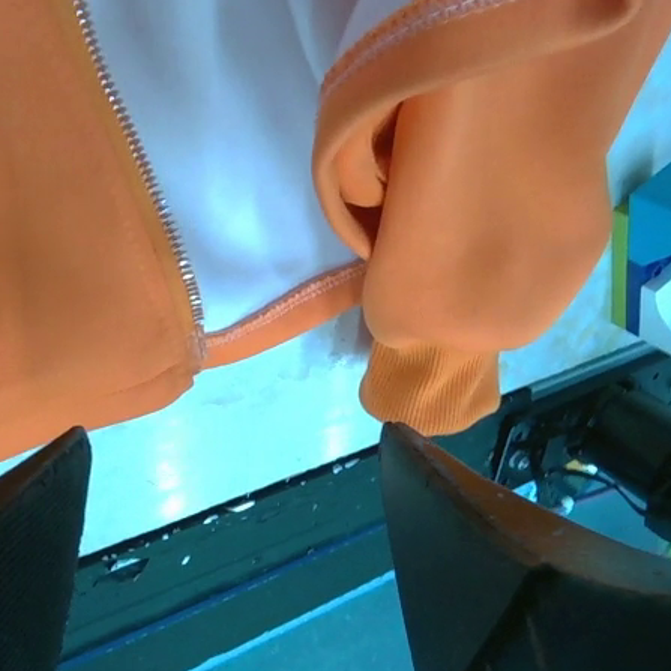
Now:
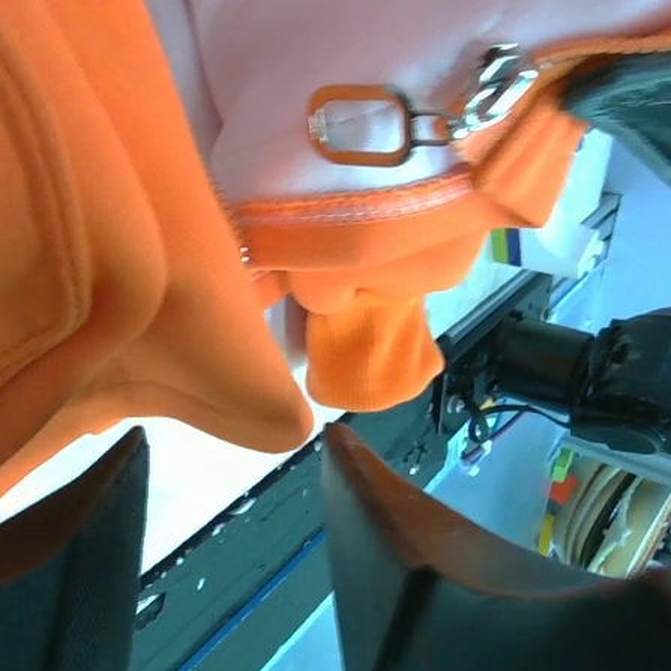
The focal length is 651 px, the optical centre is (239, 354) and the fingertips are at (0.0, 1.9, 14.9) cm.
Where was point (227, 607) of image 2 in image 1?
[212, 585]
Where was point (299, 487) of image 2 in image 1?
[309, 501]
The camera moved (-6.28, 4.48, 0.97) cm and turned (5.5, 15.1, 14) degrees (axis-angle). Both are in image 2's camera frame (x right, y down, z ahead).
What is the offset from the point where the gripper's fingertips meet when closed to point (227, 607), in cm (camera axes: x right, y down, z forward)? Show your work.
Match in image 1: (212, 585)
Lens distortion: small
Without the rotation = (212, 585) rotated by (-5.5, -15.1, -14) degrees = (102, 689)
Shift in x = 102 - 227 = -125 px
Pixels from centre = 102 - 239 = -137 px
Depth = (focal length · move right - pixels from centre · move ahead) / shift = (651 · (-6.28) - (-137) · 0.97) / (-125) = (-4088.28 - (-132.89)) / (-125) = -3955.39 / (-125) = 31.6 cm
Right of the camera = (x - centre x) · depth / focal length = (227 - 239) · 31.6 / 651 = -0.6 cm
Down from the camera = (y - centre y) · depth / focal length = (607 - 354) · 31.6 / 651 = 12.3 cm
Offset = (right, down, depth) - fingertips = (-0.6, 12.3, 31.6) - (0.0, 1.9, 14.9) = (-0.6, 10.4, 16.7) cm
Between the fingers? no
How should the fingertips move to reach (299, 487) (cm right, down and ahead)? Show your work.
Match in image 1: (309, 501)
Lens distortion: small
Without the rotation = (309, 501) rotated by (-5.5, -15.1, -14) degrees = (180, 567)
Shift in x = 180 - 299 = -119 px
Pixels from centre = 180 - 239 = -59 px
Depth = (focal length · move right - pixels from centre · move ahead) / shift = (651 · (-6.28) - (-59) · 0.97) / (-119) = (-4088.28 - (-57.23)) / (-119) = -4031.05 / (-119) = 33.9 cm
Right of the camera = (x - centre x) · depth / focal length = (299 - 239) · 33.9 / 651 = 3.1 cm
Down from the camera = (y - centre y) · depth / focal length = (487 - 354) · 33.9 / 651 = 6.9 cm
Offset = (right, down, depth) - fingertips = (3.1, 6.9, 33.9) - (0.0, 1.9, 14.9) = (3.1, 5.0, 19.0) cm
Between the fingers? no
